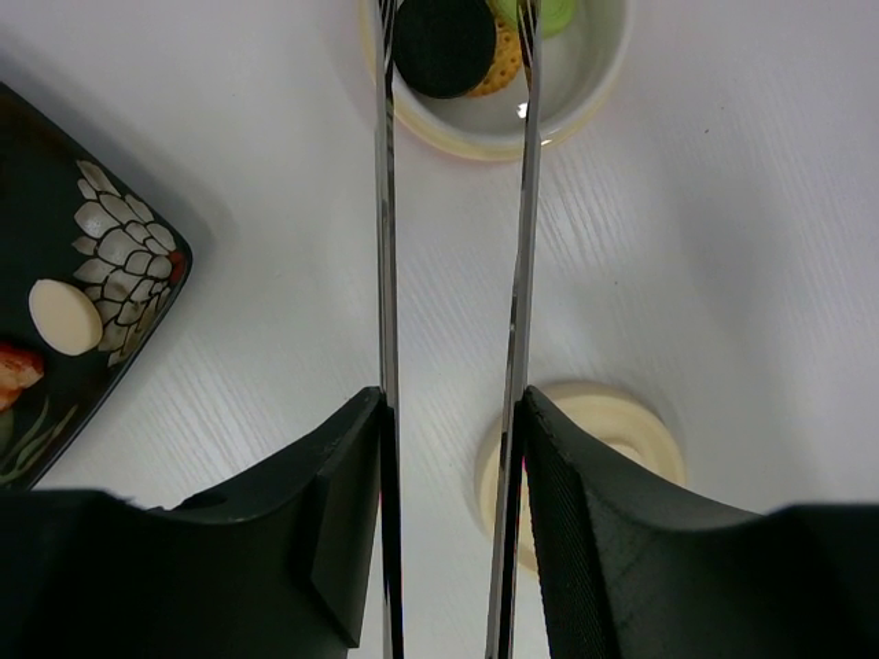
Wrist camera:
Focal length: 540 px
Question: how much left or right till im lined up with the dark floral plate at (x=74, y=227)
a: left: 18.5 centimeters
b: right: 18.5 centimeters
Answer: a: left: 18.5 centimeters

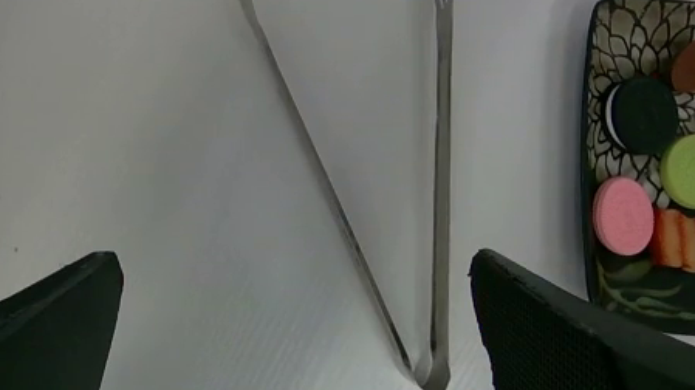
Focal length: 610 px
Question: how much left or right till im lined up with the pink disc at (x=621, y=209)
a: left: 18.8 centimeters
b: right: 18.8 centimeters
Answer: b: right: 18.8 centimeters

